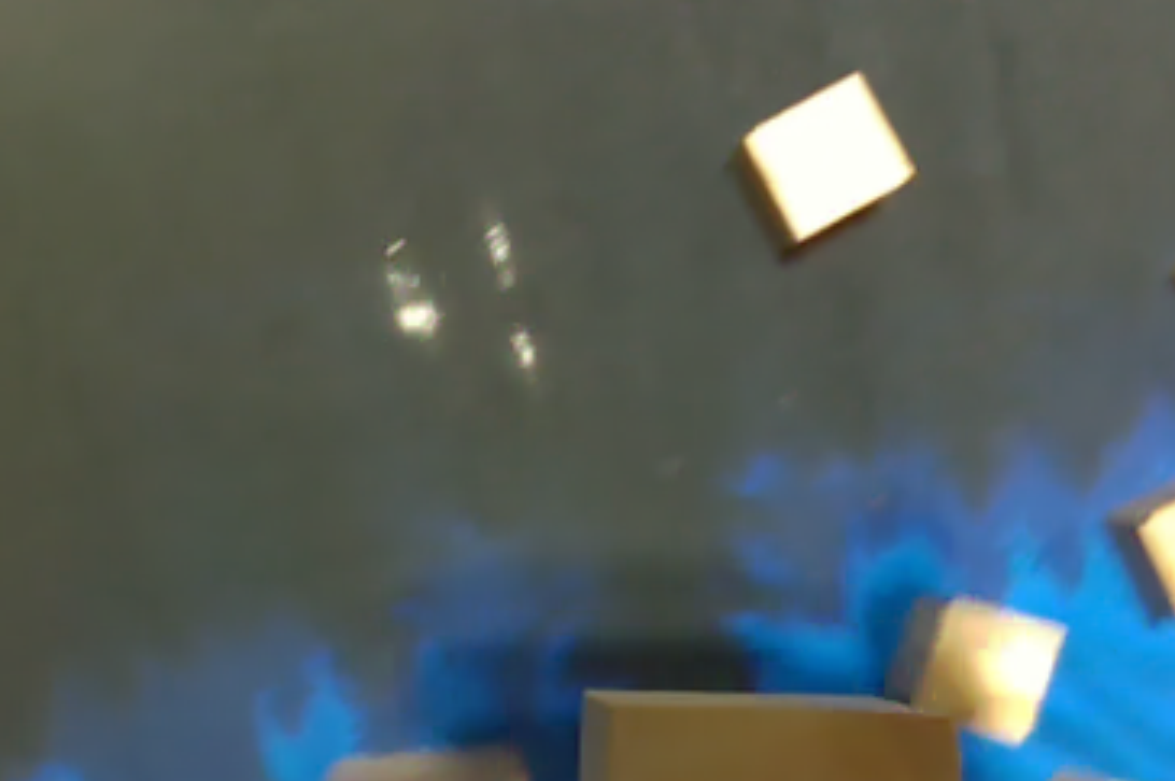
**Question:** i wonder if the cube seen at (824, 150) is wider than 0.05 metres
**Answer:** No.

**Question:** In the actual world, the cube seen at (824, 150) is how far from the small block seen at (973, 666)?
**Answer:** Around 0.135 metres.

**Question:** Please report the distance between the lens and the small block seen at (973, 666).
**Answer:** Around 0.371 metres.

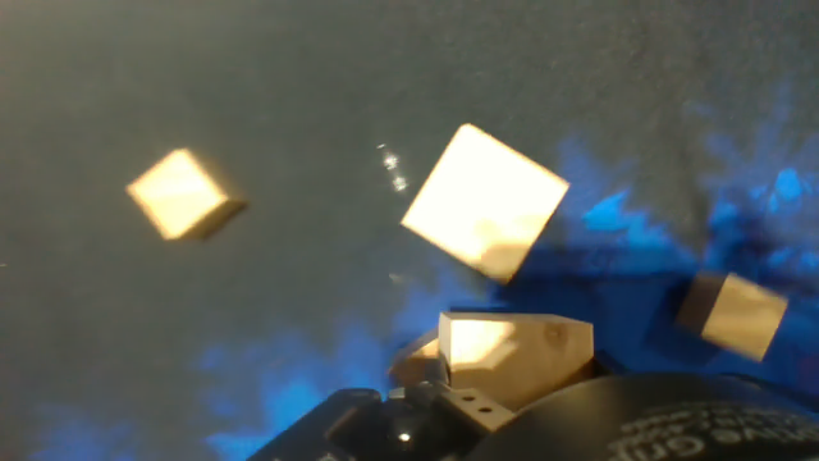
**Question:** i wonder if the block seen at (490, 196) is wider than 0.089 metres
**Answer:** No.

**Question:** In the actual world, the cube seen at (188, 205) is how far from the block seen at (490, 196)?
**Answer:** Around 0.134 metres.

**Question:** Please report the distance between the lens and the cube seen at (188, 205).
**Answer:** Around 0.259 metres.

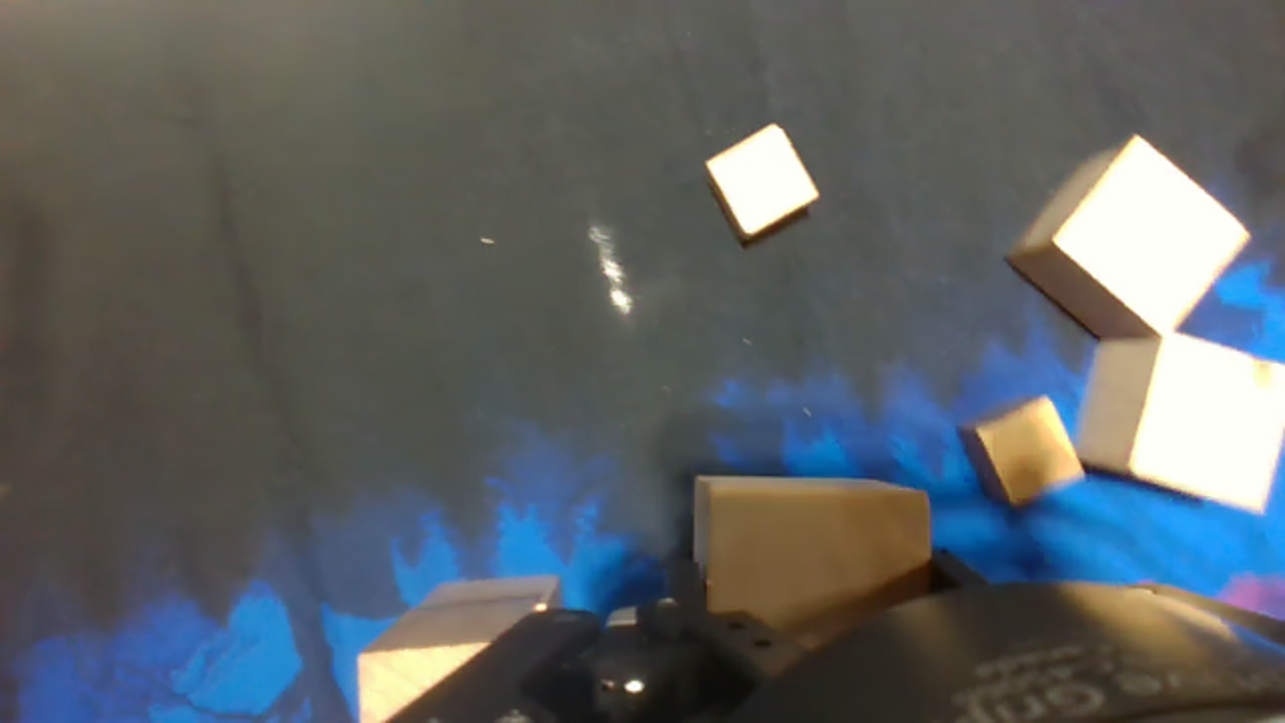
**Question:** i wonder if the small block seen at (1018, 444) is wider than 0.01 metres
**Answer:** Yes.

**Question:** In the actual world, the small block seen at (1018, 444) is how far from the cube seen at (759, 177)?
**Answer:** Around 0.139 metres.

**Question:** Please report the distance between the lens and the cube seen at (759, 177).
**Answer:** Around 0.341 metres.

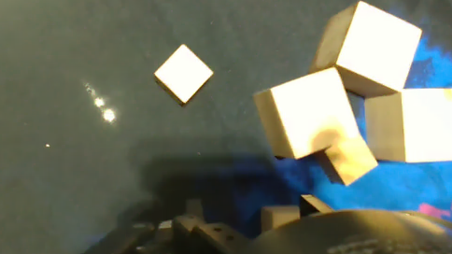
**Question:** Please report the distance between the lens and the cube seen at (183, 74).
**Answer:** Around 0.308 metres.

